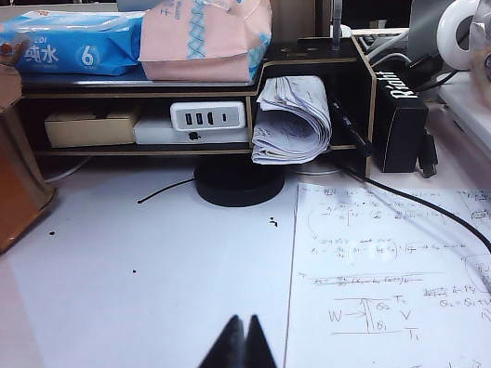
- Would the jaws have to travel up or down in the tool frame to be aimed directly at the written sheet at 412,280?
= down
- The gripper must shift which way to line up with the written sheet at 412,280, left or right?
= right
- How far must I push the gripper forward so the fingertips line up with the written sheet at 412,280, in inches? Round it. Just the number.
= 7
